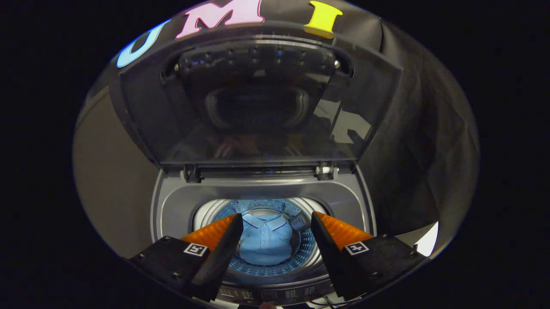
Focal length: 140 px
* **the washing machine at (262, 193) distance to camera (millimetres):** 240
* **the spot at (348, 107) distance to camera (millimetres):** 153
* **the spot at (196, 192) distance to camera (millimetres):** 216
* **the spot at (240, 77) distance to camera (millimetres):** 115
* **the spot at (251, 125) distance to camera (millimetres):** 165
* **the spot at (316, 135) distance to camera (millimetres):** 187
